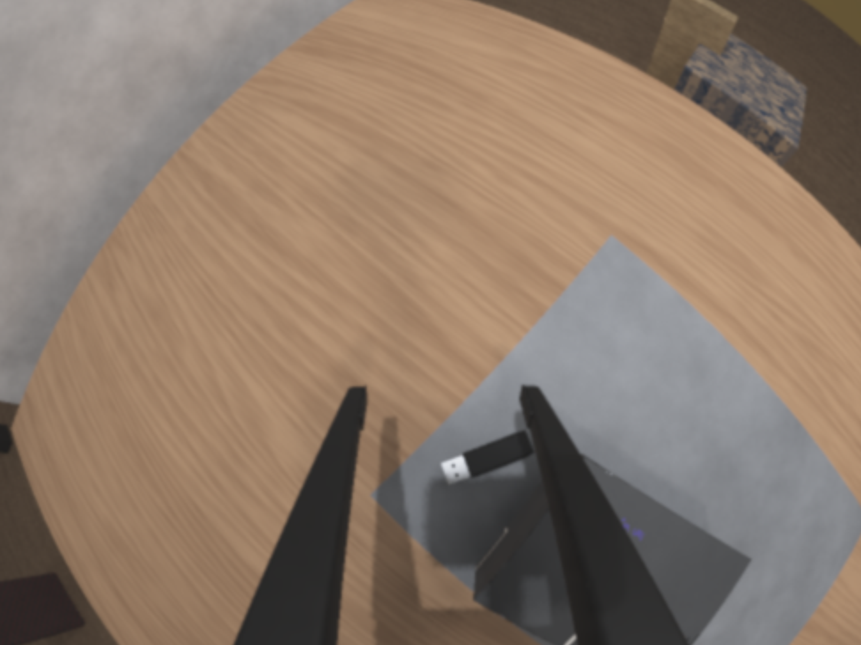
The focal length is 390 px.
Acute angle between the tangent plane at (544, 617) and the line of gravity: 90 degrees
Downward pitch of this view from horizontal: 74 degrees
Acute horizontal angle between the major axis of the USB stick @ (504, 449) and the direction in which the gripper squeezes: 20 degrees
